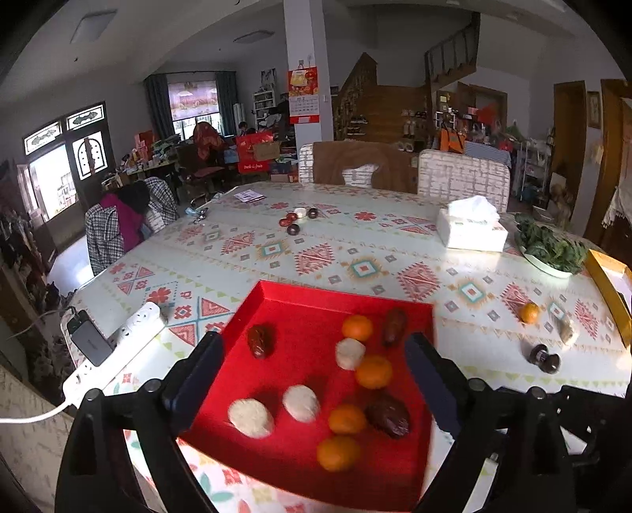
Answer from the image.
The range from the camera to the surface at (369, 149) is 87.7 centimeters.
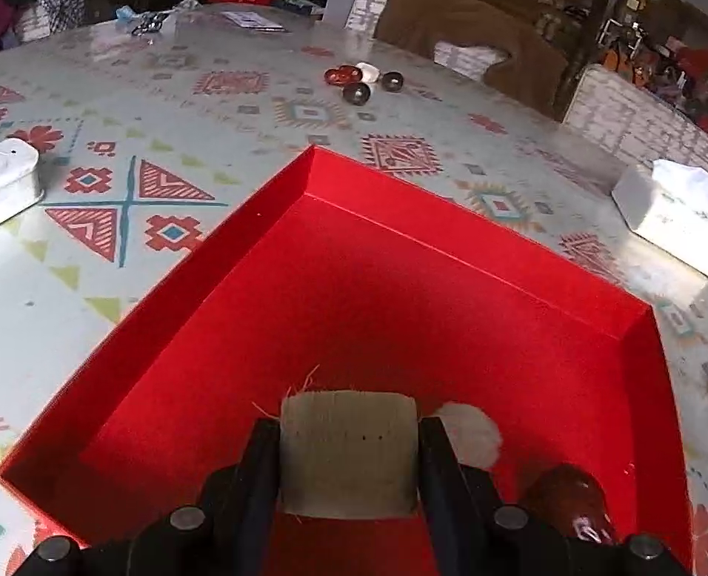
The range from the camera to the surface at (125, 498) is 12.5 centimeters.
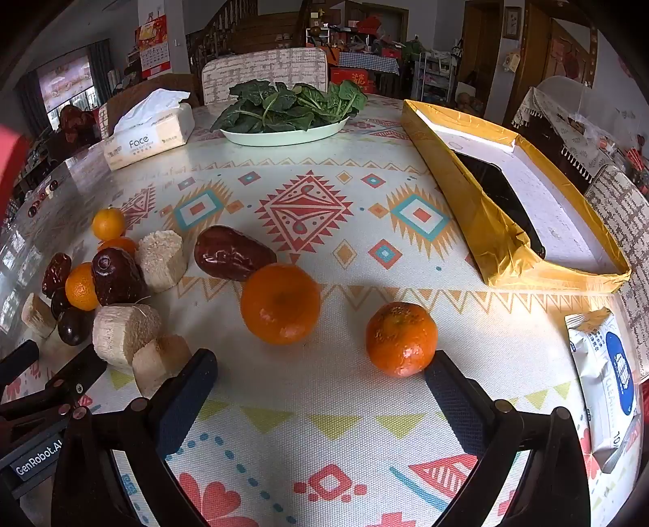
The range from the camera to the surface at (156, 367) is 8.4 centimeters.
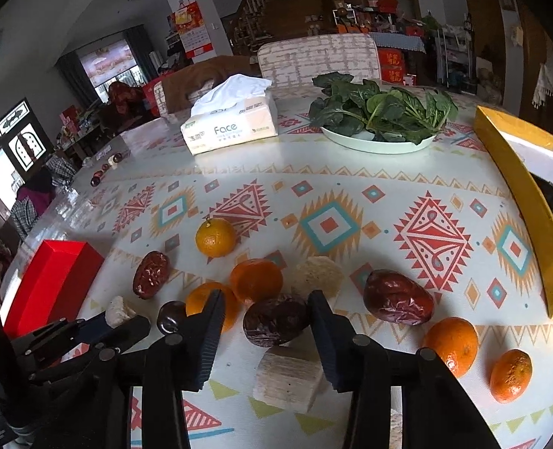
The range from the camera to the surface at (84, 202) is 40.3 centimeters.
